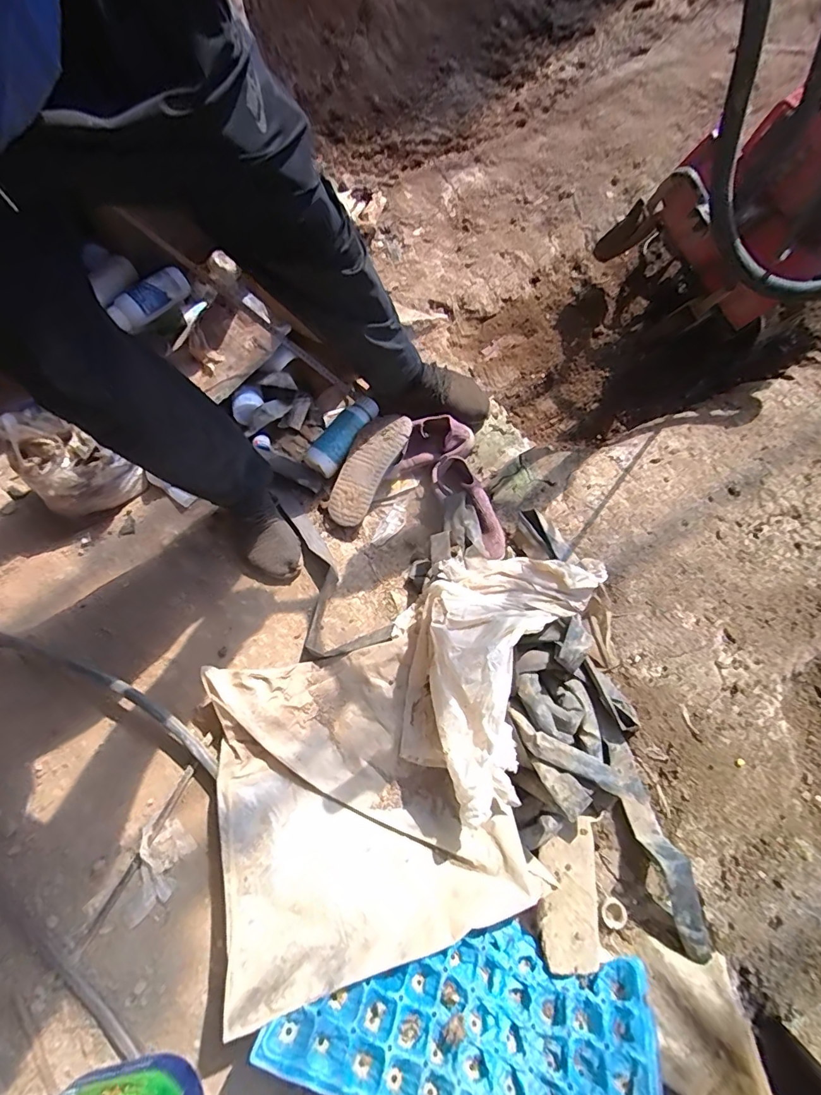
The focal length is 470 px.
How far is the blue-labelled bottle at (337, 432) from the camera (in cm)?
102.2
